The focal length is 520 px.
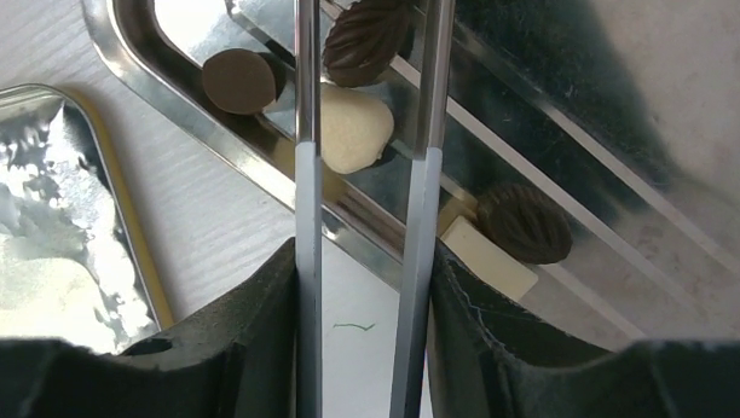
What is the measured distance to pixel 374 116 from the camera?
0.178 m

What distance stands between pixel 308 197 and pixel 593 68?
12.1 cm

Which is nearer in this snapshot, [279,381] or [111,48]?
[279,381]

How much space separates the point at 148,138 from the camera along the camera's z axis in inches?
7.82

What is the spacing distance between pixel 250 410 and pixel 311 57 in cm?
7.6

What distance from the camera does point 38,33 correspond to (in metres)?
0.189

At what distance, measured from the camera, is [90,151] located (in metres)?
0.199

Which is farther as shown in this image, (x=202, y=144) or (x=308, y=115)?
(x=202, y=144)

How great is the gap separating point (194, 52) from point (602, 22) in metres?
0.144

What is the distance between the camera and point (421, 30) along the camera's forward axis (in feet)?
0.589

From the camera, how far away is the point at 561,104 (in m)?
0.184

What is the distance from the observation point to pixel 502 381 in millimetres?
60

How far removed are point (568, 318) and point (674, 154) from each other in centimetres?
7.4

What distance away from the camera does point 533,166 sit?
19.2 cm

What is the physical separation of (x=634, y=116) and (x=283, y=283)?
14.4cm

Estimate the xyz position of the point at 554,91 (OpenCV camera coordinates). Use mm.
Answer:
(65, -42, 183)

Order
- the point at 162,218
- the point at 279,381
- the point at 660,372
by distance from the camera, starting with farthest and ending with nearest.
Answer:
the point at 162,218 → the point at 279,381 → the point at 660,372

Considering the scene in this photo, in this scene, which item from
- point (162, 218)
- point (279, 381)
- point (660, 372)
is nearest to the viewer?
point (660, 372)

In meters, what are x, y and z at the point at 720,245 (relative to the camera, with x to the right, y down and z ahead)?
(0.132, 0.014, 0.196)

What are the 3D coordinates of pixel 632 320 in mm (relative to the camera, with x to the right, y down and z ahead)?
(104, 44, 207)

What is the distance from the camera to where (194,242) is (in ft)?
0.689

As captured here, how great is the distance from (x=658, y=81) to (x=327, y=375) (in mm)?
172

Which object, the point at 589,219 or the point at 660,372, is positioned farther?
the point at 589,219
